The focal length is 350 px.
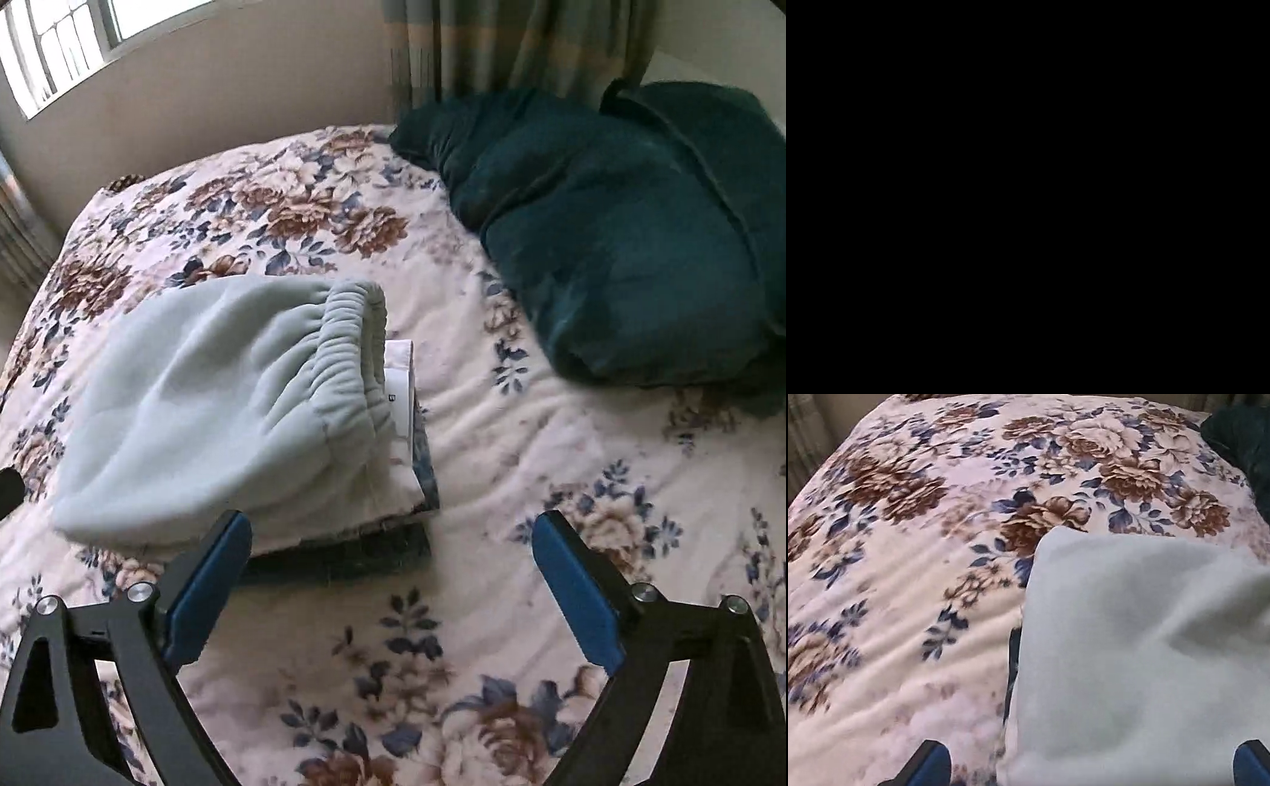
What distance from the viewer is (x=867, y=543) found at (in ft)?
2.000

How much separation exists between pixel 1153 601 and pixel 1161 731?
106 millimetres

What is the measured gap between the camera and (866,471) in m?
0.778

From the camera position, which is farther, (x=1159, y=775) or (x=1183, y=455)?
(x=1183, y=455)

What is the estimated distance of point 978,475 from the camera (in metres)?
0.707

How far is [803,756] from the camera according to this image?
1.238 ft

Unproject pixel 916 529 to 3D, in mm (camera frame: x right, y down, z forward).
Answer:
(-207, -112, 617)

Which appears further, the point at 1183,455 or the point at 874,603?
the point at 1183,455

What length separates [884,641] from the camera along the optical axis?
48.1 centimetres

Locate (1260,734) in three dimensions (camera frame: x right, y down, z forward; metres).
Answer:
(0.135, 0.083, 0.161)

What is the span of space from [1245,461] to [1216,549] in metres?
0.613

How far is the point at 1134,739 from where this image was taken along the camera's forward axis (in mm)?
174

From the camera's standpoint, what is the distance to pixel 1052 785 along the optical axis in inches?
6.51

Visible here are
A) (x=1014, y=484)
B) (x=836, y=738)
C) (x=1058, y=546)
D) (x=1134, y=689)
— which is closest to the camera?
(x=1134, y=689)

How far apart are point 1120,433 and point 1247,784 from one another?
85.2 centimetres

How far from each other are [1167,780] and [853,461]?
98.2cm

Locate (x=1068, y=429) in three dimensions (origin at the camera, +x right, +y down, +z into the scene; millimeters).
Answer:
(83, -405, 814)

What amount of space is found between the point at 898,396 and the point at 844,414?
0.521 meters

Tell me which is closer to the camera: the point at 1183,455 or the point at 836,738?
the point at 836,738

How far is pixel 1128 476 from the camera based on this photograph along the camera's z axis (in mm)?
687

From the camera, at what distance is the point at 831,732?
15.70 inches

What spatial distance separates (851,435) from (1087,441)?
75.0 cm

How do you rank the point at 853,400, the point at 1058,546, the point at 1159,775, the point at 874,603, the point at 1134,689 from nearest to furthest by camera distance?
the point at 1159,775 → the point at 1134,689 → the point at 1058,546 → the point at 874,603 → the point at 853,400
